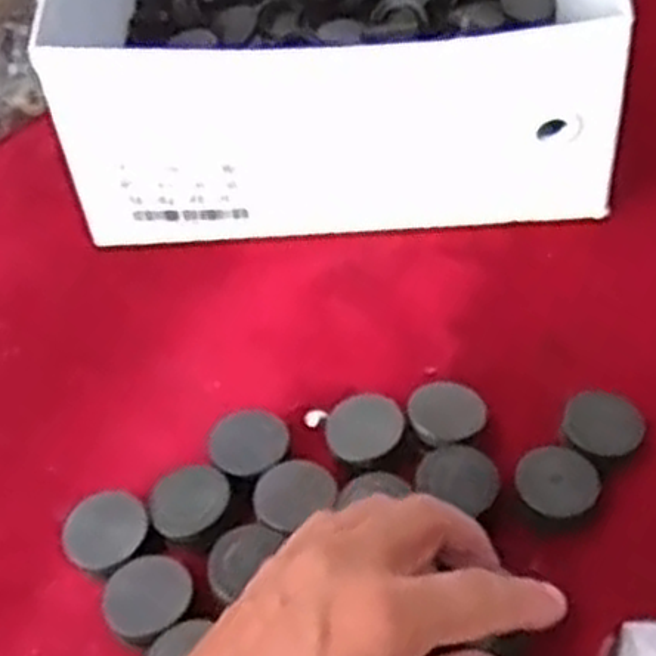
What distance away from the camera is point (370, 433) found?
1.518 feet

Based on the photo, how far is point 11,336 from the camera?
21.20 inches

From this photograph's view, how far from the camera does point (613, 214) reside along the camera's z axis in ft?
1.797

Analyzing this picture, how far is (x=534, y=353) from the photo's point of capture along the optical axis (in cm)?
50.4

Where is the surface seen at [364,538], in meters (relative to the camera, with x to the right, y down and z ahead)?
(0.012, 0.070, 0.370)

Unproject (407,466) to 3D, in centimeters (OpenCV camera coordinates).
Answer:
(3.3, 5.7, 45.6)

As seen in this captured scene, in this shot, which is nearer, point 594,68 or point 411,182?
point 594,68

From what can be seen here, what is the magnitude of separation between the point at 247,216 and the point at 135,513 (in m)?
0.173

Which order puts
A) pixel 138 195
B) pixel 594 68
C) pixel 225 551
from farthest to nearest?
pixel 138 195, pixel 594 68, pixel 225 551

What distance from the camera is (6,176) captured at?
0.605 m

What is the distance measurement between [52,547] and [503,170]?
10.62 inches

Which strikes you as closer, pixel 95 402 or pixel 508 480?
pixel 508 480

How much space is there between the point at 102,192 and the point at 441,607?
0.286m

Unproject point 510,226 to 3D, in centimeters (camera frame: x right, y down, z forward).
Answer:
(9.4, -5.2, 55.9)

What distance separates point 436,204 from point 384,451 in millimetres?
151

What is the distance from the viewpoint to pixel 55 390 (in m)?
0.513

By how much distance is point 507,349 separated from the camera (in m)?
0.507

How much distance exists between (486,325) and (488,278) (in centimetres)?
3.1

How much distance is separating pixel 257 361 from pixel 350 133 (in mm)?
116

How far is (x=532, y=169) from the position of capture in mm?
529

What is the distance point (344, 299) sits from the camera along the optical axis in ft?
1.737

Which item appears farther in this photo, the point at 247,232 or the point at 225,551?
the point at 247,232

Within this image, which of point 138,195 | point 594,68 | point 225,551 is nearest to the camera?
point 225,551
